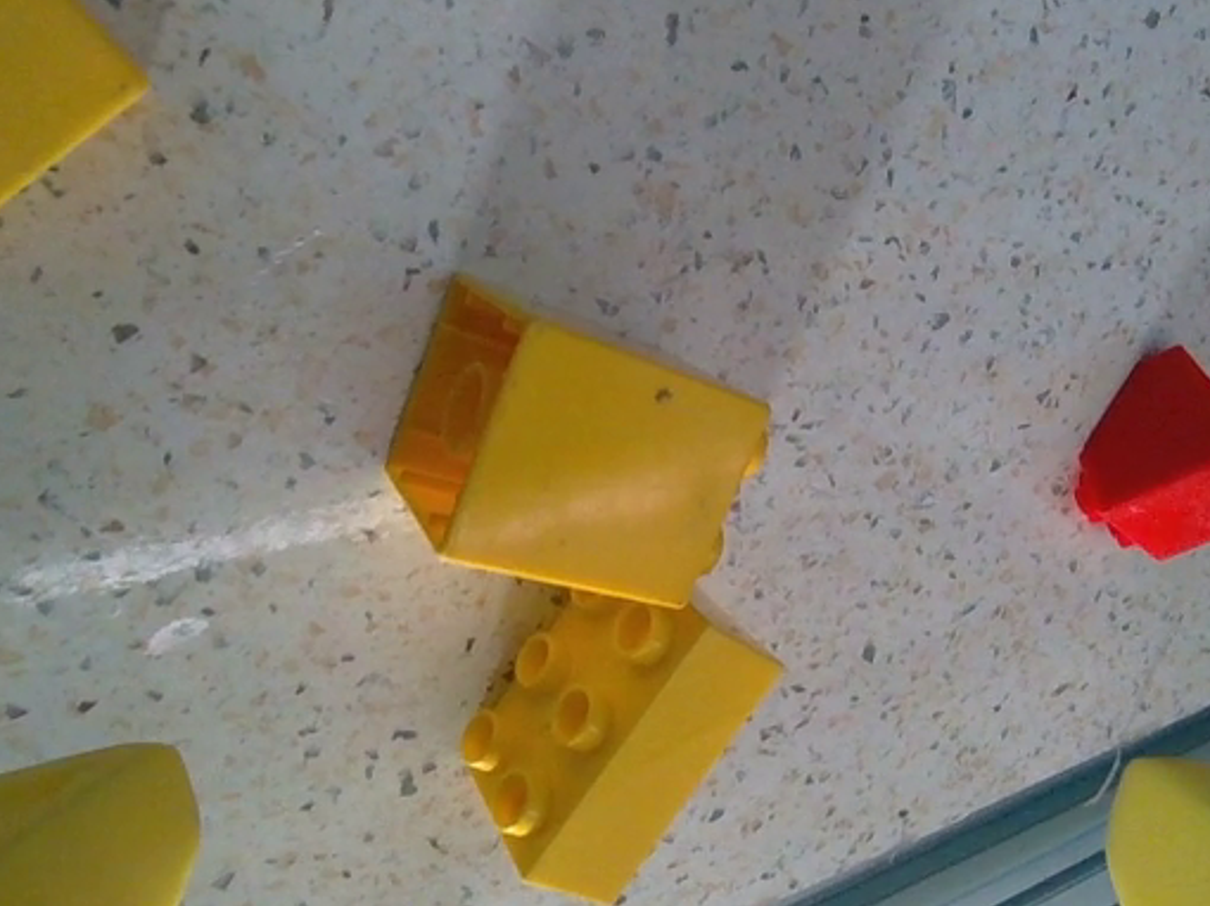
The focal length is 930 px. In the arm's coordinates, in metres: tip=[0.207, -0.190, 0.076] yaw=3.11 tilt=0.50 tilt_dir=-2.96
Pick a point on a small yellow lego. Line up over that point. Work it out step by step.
Small yellow lego: pixel (627, 700)
Spot straight below the gripper: (455, 547)
Gap right in the image ≈ 0.017 m
Gap up in the image ≈ -0.016 m
Image right, in the arm's axes = (cos(yaw), sin(yaw)) = (cos(3.11), sin(3.11)) = (-1.000, 0.032)
Image up, in the arm's axes = (-sin(yaw), cos(yaw)) = (-0.032, -1.000)
Move = gap right × image right + gap up × image up = 0.017 × (-1.000, 0.032) + (-0.016) × (-0.032, -1.000) = (-0.016, 0.017) m
Target = tip + move = (0.207, -0.190) + (-0.016, 0.017) = (0.191, -0.173) m
Distance to move = √((-0.016)² + 0.017²) = 0.023 m
Lined up before the move (within 0.02 m)? 0.023 ≥ 0.02, so no
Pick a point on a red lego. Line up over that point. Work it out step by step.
Red lego: pixel (1170, 470)
Spot straight below the gripper: (455, 547)
Gap right in the image ≈ 0.148 m
Gap up in the image ≈ -0.006 m (as if seen from straight overhead; perspective puts the point's pixel above the landing spot)
Image right, in the arm's axes = (cos(yaw), sin(yaw)) = (cos(3.11), sin(3.11)) = (-1.000, 0.032)
Image up, in the arm's axes = (-sin(yaw), cos(yaw)) = (-0.032, -1.000)
Move = gap right × image right + gap up × image up = 0.148 × (-1.000, 0.032) + (-0.006) × (-0.032, -1.000) = (-0.148, 0.011) m
Target = tip + move = (0.207, -0.190) + (-0.148, 0.011) = (0.059, -0.179) m
Distance to move = √((-0.148)² + 0.011²) = 0.148 m
Lined up before the move (within 0.02 m)? 0.148 ≥ 0.02, so no
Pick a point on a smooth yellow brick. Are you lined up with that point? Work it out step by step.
Smooth yellow brick: pixel (1, 74)
Spot straight below the gripper: (455, 547)
Gap right in the image ≈ -0.045 m
Gap up in the image ≈ 0.070 m
Image right, in the arm's axes = (cos(yaw), sin(yaw)) = (cos(3.11), sin(3.11)) = (-1.000, 0.032)
Image up, in the arm's axes = (-sin(yaw), cos(yaw)) = (-0.032, -1.000)
Move = gap right × image right + gap up × image up = -0.045 × (-1.000, 0.032) + 0.070 × (-0.032, -1.000) = (0.043, -0.071) m
Target = tip + move = (0.207, -0.190) + (0.043, -0.071) = (0.250, -0.261) m
Distance to move = √(0.043² + (-0.071)²) = 0.083 m
Lined up (within 0.02 m)? 0.083 ≥ 0.02, so no
